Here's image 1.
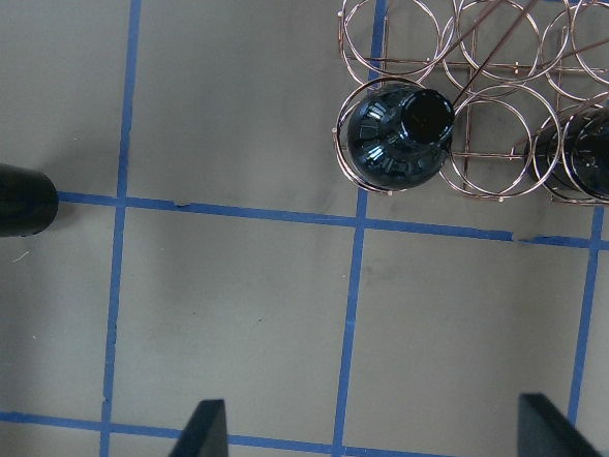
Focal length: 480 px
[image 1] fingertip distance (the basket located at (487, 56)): 41.2cm
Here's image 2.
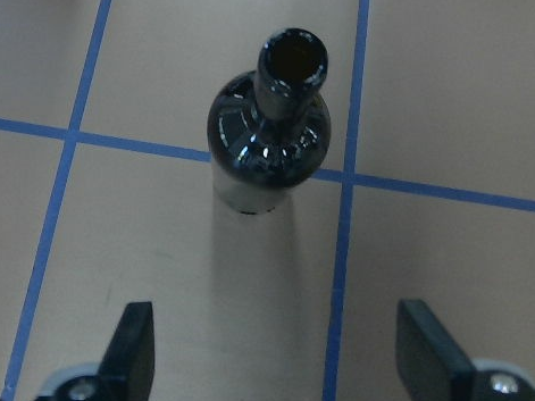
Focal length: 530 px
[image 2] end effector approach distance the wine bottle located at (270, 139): 11.3cm
